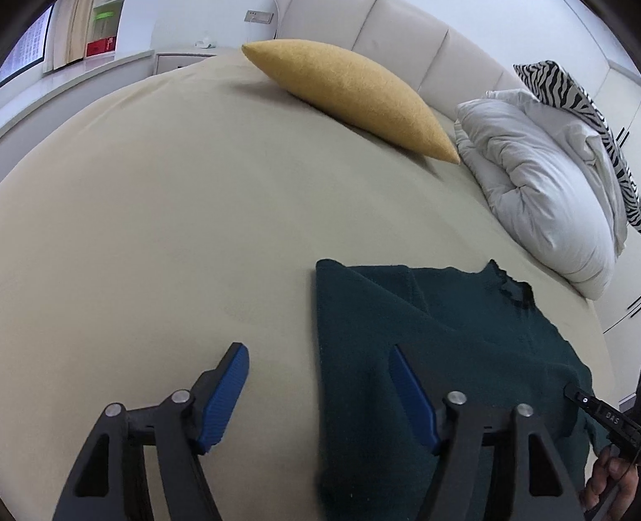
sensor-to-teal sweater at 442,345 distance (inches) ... 6.5
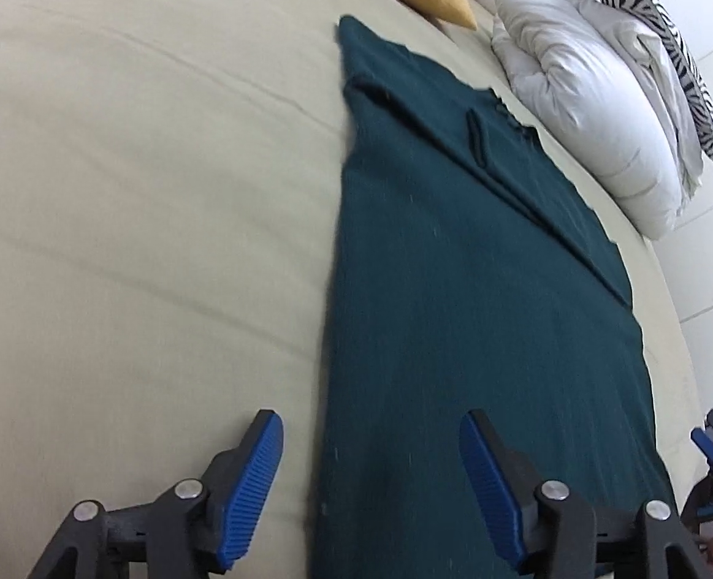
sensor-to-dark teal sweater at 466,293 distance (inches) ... 8.9
